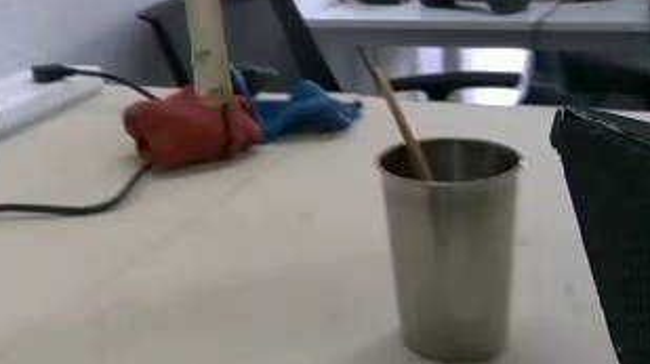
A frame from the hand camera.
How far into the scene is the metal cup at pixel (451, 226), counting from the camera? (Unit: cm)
~35.0 cm.
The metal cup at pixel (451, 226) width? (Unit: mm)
~51 mm.
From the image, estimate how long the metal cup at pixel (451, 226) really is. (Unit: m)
~0.099 m.
